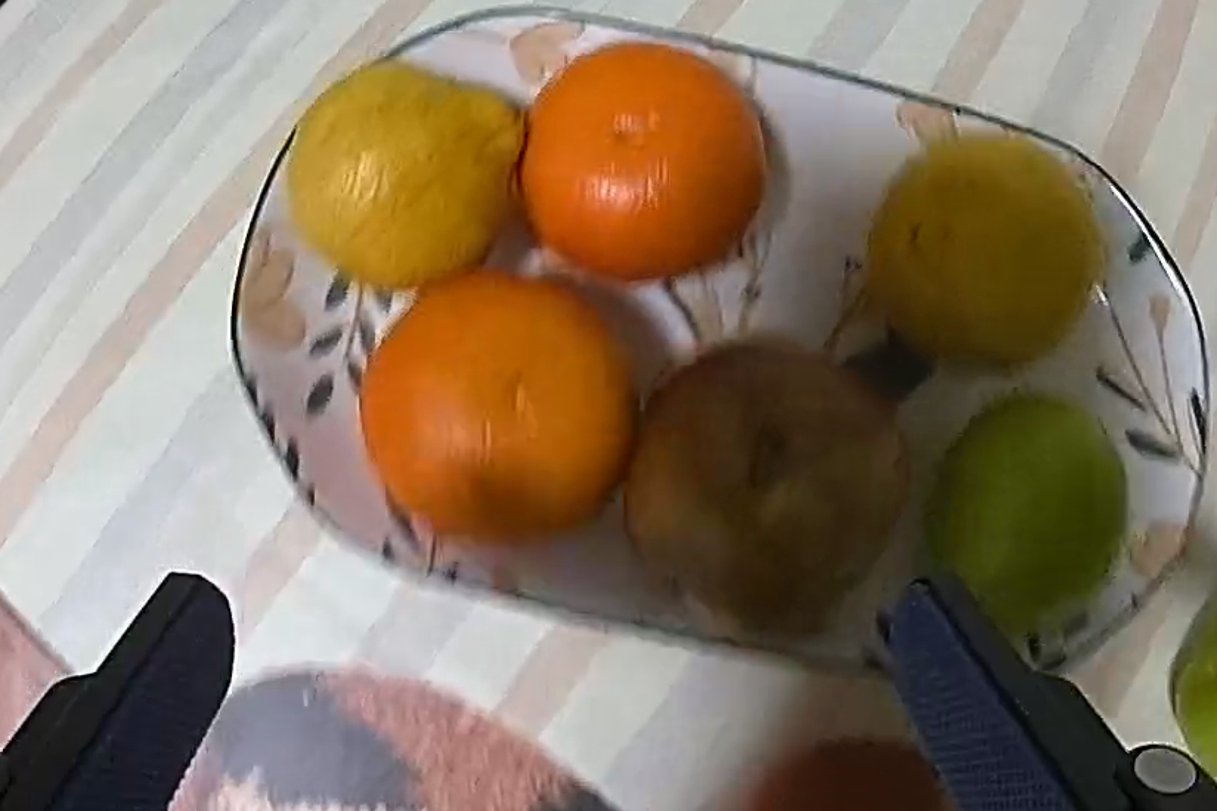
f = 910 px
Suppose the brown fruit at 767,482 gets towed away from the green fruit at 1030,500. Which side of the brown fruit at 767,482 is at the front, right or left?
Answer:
left
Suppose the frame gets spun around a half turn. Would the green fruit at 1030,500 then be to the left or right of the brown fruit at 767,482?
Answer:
left
